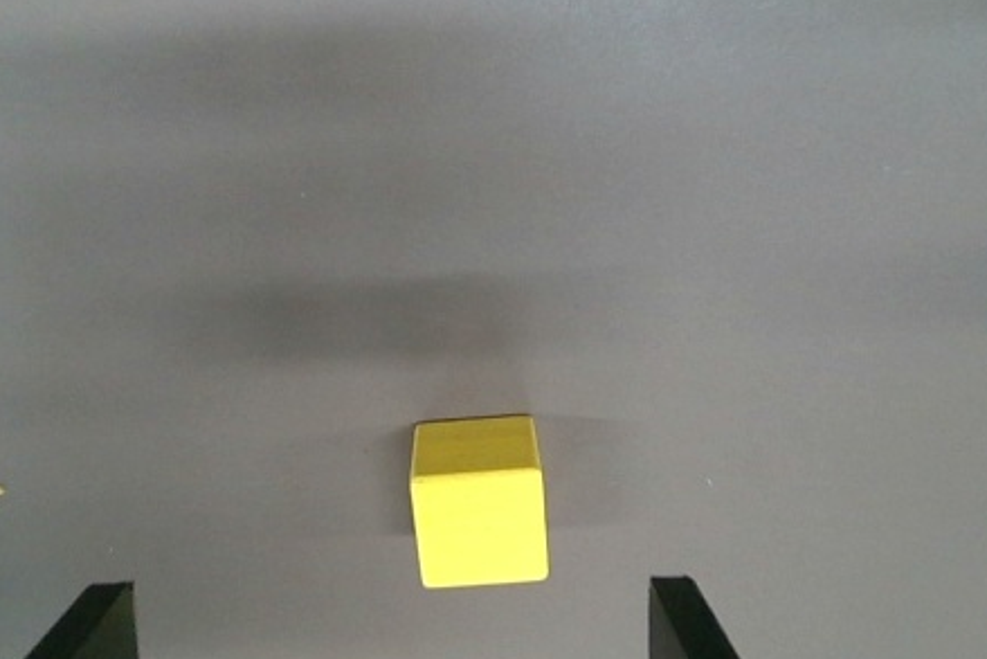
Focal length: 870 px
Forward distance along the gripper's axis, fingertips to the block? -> Approximately 6.4 inches
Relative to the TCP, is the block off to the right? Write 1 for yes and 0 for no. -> 1
